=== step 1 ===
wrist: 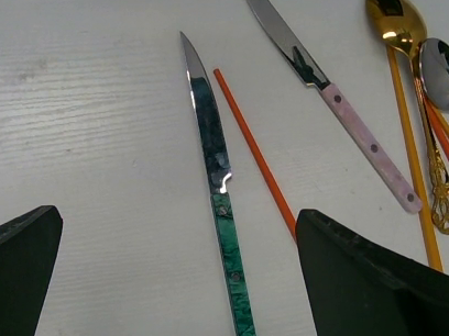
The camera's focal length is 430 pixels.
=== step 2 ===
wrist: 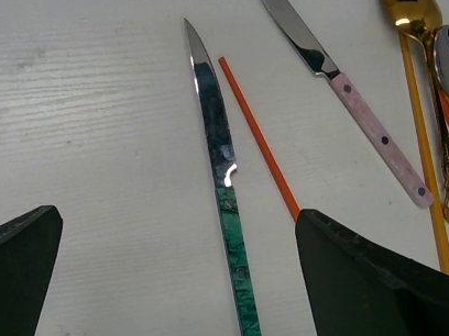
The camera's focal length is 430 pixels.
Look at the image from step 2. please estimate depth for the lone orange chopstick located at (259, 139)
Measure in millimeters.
302 mm
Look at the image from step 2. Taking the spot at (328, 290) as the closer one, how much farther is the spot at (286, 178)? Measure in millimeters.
184 mm
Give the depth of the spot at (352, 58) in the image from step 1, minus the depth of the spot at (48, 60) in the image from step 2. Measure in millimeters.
60 mm
